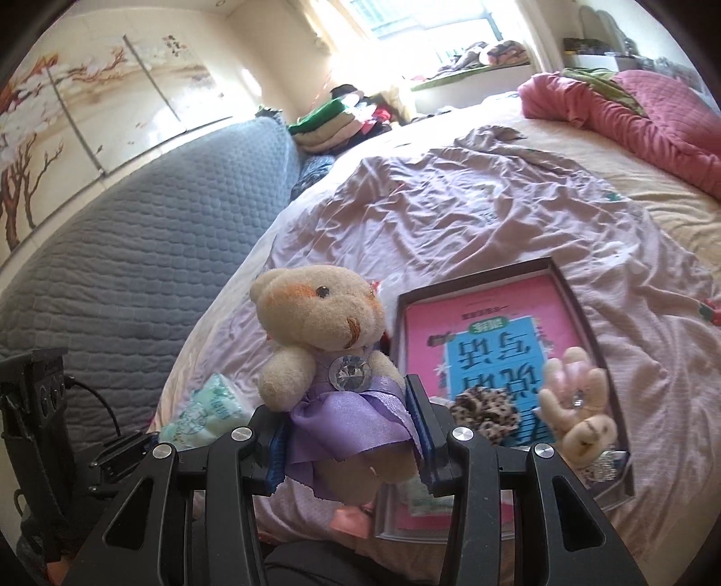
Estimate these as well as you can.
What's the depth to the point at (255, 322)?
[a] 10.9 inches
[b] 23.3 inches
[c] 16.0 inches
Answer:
b
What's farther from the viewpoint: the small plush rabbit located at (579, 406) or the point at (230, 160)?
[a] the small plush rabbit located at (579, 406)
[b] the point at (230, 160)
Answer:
b
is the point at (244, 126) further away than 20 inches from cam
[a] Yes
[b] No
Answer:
a
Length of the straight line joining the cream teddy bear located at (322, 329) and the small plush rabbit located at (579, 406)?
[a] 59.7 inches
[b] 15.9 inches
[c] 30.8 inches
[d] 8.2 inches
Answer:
d
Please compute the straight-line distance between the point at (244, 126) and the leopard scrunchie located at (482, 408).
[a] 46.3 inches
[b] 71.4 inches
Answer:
b
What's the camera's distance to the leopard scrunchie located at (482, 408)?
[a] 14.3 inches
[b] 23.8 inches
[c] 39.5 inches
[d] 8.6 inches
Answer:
d
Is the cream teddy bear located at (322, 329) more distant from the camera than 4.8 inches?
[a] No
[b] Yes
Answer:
a
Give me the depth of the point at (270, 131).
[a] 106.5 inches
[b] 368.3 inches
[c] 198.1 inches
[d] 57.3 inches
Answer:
d
